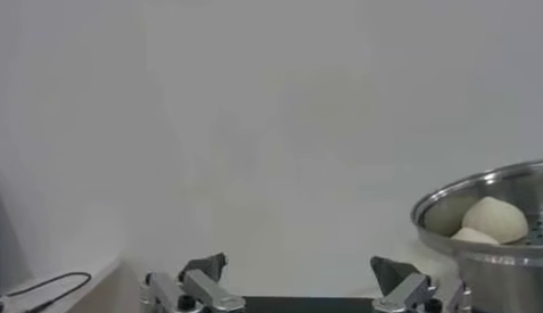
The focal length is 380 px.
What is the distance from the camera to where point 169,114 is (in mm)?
740

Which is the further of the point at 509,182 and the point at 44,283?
the point at 44,283

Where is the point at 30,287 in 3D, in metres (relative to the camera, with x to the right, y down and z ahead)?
(-0.429, 0.233, 0.667)

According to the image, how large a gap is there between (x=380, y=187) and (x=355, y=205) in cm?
6.0

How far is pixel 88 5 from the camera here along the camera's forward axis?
2.422 feet

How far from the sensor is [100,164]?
2.478ft

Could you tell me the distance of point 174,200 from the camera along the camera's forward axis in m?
0.750

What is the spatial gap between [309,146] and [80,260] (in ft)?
1.708

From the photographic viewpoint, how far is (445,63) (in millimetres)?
690

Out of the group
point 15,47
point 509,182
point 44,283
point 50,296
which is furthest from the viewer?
point 15,47

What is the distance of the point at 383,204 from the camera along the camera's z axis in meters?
0.720

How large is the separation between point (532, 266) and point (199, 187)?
578 mm

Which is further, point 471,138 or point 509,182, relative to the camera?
point 471,138

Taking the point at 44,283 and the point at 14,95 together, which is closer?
the point at 44,283

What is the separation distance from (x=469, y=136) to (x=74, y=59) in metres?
0.776

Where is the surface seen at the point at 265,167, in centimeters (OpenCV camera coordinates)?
(-1.1, 2.3, 73.3)

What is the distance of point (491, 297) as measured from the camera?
317 millimetres

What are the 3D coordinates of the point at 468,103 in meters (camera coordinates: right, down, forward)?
(0.371, -0.100, 0.692)

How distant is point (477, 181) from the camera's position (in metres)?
0.514

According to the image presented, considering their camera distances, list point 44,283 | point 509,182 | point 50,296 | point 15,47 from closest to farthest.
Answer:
1. point 509,182
2. point 50,296
3. point 44,283
4. point 15,47

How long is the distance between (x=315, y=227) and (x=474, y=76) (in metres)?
0.411

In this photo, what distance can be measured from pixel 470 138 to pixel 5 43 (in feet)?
3.022

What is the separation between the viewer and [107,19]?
0.737 metres
